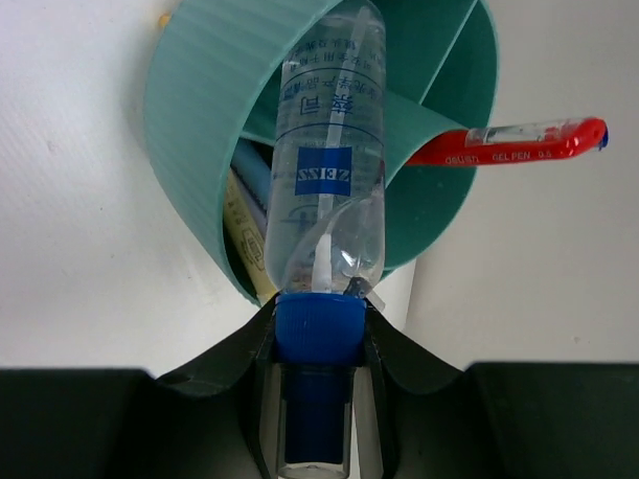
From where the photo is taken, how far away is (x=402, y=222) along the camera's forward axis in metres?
0.181

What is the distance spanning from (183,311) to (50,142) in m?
0.140

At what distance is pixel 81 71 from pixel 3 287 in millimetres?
108

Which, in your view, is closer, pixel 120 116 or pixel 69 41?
pixel 69 41

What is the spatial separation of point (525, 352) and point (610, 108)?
0.253 metres

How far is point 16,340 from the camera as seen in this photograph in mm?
211

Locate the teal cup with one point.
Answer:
(197, 118)

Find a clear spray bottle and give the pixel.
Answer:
(326, 149)

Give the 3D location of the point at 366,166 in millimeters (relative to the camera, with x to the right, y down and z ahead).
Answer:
(13, -20, 116)

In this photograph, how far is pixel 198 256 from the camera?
25.8 cm

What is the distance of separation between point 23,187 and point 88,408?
0.182 metres

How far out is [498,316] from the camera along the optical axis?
0.416 meters

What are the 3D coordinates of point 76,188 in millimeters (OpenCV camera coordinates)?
(-111, -23, 188)

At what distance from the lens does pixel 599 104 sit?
0.816 ft

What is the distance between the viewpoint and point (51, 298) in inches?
8.27

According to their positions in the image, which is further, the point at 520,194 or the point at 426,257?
the point at 426,257

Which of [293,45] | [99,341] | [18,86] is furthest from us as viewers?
[99,341]

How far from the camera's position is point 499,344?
0.435 m

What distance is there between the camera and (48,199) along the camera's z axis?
18.2 cm
